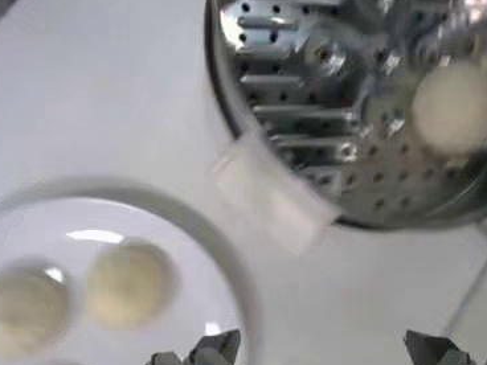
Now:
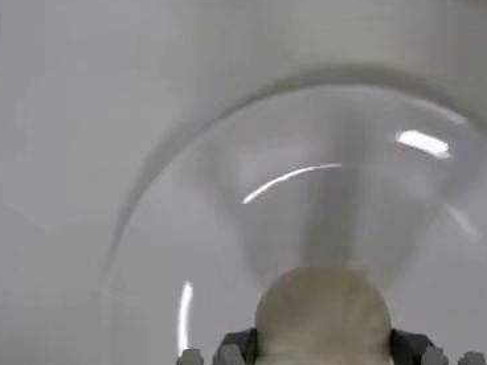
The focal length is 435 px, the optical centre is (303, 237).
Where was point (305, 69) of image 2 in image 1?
[176, 199]
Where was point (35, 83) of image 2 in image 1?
out of view
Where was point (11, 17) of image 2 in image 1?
out of view
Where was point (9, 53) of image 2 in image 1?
out of view
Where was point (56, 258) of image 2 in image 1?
out of view
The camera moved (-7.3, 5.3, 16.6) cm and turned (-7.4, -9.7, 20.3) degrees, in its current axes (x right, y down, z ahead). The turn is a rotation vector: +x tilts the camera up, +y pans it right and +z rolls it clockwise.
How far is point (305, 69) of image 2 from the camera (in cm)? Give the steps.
Match in image 1: (176, 199)
Lens distortion: small
Without the rotation = (176, 199) rotated by (7.4, 9.7, -20.3) degrees = (236, 178)
Disparity in y = 178 - 69 = 109 px
Pixels from centre = 178 - 237 = -59 px
Depth = (focal length × move down - pixels from centre × move ahead) / disparity = (435 × 5.3 - (-59) × 16.6) / 109 = (2305.5 - (-979.4)) / 109 = 3284.9 / 109 = 30.1 cm
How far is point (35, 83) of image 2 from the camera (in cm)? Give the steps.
Match in image 1: out of view, so can't triangulate
Depth by eye ≈ 27.9 cm
